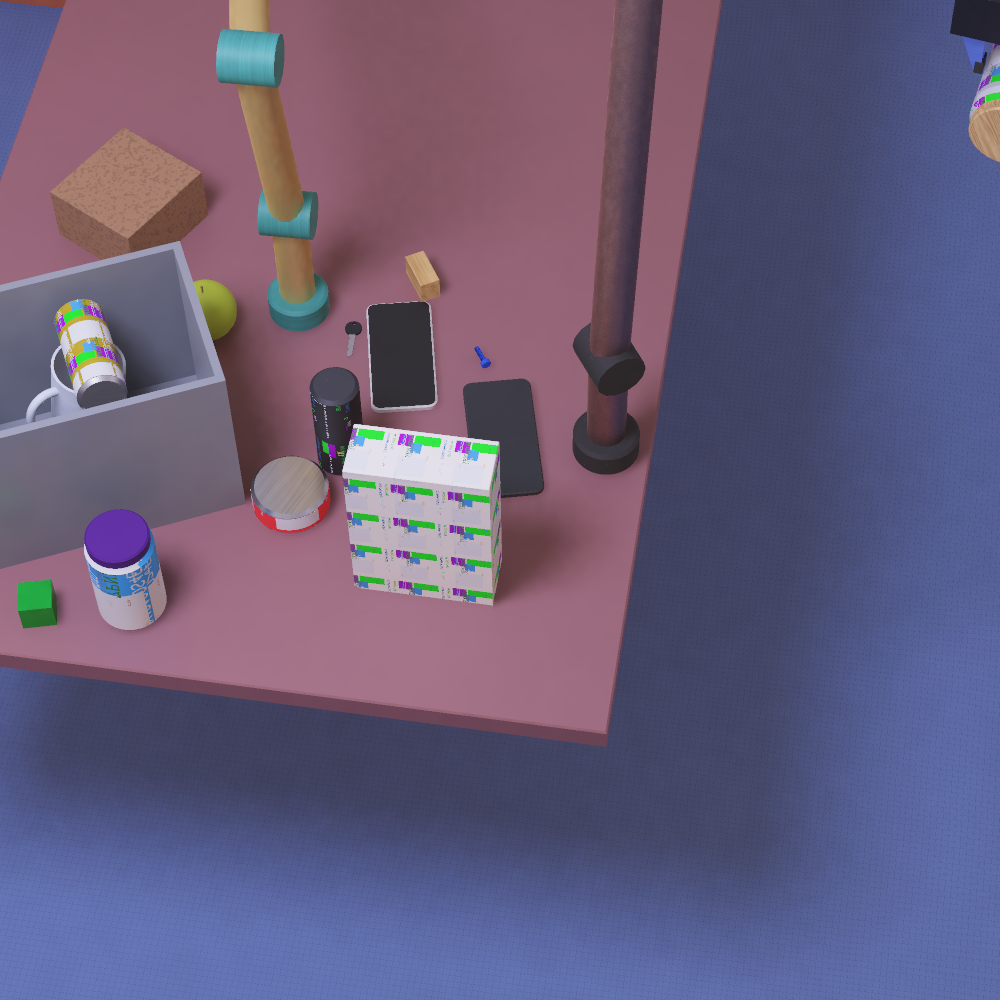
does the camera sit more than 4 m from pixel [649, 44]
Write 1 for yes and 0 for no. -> 0
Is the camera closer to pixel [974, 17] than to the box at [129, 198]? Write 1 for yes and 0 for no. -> 1
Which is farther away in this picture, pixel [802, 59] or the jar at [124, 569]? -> pixel [802, 59]
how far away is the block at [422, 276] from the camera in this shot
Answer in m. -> 2.95 m
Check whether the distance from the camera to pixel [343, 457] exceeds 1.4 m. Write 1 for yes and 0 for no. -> 1
